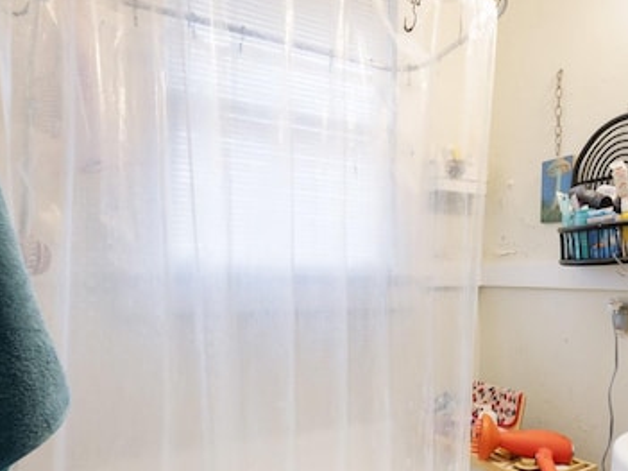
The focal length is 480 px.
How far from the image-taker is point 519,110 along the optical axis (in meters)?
1.84

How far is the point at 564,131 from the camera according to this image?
5.27ft

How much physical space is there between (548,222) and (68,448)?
1534mm

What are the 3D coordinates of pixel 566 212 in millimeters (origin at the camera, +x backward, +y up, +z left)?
(-1391, 76, -794)

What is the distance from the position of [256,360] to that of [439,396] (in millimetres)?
524

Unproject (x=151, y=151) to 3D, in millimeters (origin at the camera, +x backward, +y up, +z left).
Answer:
(-1172, 175, 335)

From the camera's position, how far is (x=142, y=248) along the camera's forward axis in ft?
3.80

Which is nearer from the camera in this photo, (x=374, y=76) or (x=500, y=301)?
(x=374, y=76)

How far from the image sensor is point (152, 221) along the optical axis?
117 centimetres

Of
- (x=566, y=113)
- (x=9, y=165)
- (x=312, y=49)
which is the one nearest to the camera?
(x=9, y=165)

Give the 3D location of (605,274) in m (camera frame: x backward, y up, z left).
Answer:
(-1.36, -0.12, -0.92)

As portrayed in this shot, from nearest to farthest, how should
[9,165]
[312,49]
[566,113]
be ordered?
[9,165]
[312,49]
[566,113]

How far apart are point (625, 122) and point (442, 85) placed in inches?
23.5

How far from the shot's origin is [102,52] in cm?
117

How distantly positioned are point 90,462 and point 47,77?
0.80m

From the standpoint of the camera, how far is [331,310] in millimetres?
1258

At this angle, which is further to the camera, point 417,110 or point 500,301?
point 500,301

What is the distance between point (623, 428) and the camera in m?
1.27

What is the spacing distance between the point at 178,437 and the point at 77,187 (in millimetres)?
593

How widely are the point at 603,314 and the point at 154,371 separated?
129 centimetres

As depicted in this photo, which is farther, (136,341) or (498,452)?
(498,452)

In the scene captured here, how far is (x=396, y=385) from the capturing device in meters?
1.29

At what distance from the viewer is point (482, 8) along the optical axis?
1.38m
